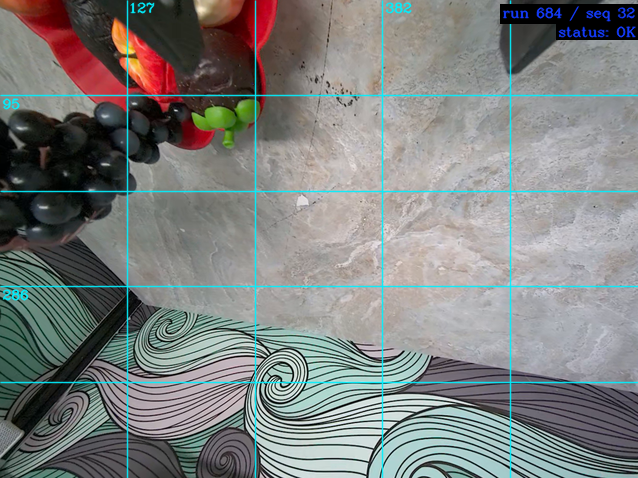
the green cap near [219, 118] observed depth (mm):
237
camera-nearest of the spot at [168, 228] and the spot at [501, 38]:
spot at [501, 38]
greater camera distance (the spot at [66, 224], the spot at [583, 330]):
spot at [583, 330]
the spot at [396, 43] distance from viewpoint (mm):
236
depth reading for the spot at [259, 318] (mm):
653
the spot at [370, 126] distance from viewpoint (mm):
288
